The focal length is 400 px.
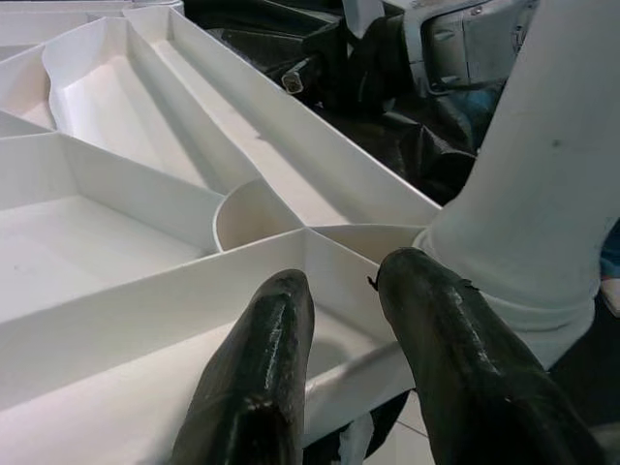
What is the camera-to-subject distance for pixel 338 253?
137mm

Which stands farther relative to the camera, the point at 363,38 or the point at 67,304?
the point at 363,38

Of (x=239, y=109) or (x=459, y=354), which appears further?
(x=239, y=109)

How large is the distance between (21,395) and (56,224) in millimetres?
90

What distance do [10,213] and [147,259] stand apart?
0.242 feet

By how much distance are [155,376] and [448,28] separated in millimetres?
235

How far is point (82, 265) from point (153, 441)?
0.282 ft

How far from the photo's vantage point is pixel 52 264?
0.514ft

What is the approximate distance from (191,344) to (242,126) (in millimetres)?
178

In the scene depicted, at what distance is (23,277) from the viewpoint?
15.0 cm

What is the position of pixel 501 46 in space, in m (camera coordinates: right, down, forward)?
(0.108, -0.108, 0.224)

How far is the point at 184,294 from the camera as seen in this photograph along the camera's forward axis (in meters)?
0.127

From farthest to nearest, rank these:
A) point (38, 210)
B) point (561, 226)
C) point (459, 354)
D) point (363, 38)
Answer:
1. point (363, 38)
2. point (38, 210)
3. point (561, 226)
4. point (459, 354)

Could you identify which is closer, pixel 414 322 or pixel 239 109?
pixel 414 322

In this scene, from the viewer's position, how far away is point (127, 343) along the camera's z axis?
12.0cm

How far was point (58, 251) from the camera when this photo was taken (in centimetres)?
16.3

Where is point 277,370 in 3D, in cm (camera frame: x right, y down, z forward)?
(-0.6, 2.2, 6.4)

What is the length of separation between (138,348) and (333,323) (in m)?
0.064

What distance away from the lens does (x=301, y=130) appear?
239mm

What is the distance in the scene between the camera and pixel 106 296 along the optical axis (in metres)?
0.117

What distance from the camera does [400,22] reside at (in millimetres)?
243

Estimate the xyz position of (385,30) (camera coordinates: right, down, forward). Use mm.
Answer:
(45, -129, 248)

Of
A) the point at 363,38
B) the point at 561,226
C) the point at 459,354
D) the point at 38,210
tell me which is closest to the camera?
the point at 459,354
